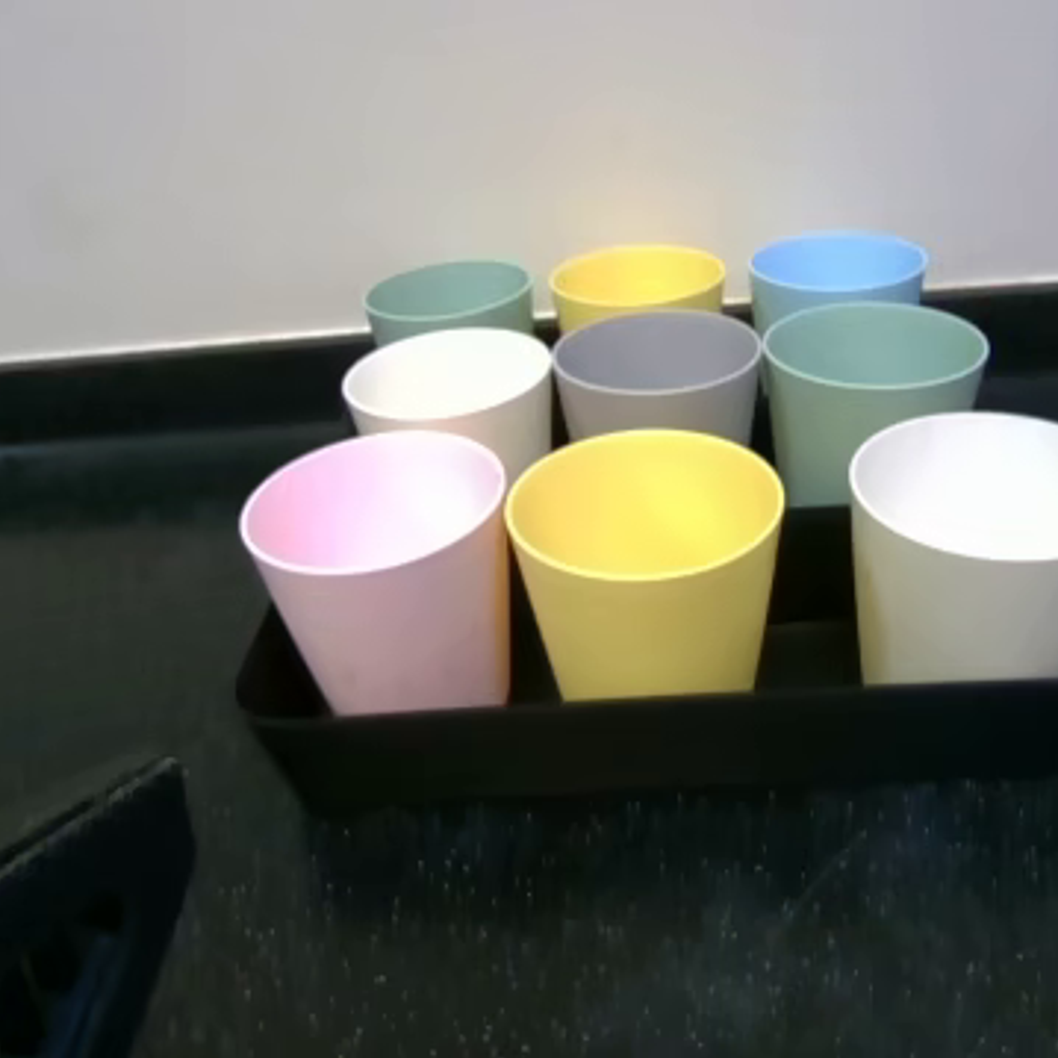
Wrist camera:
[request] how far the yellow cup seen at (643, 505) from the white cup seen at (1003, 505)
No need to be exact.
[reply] 13 centimetres
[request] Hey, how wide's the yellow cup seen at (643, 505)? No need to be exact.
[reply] 7 centimetres
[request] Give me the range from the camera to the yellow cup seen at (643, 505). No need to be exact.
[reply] 35 centimetres
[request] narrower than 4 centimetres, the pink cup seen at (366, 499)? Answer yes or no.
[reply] No
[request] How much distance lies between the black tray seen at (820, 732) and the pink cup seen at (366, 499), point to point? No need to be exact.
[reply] 17 centimetres
